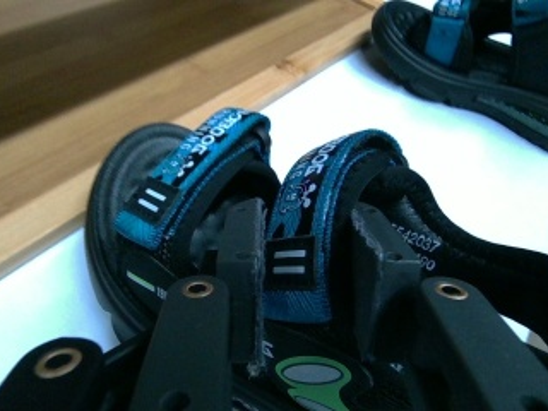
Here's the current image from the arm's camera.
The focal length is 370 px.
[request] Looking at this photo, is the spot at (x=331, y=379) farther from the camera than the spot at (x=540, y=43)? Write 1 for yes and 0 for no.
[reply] 0
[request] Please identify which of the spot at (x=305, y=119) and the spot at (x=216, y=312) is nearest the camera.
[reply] The spot at (x=216, y=312)
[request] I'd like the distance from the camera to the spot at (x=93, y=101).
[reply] 213 mm
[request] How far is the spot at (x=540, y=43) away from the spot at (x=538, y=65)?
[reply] 15 mm
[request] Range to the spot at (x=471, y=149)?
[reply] 246 mm
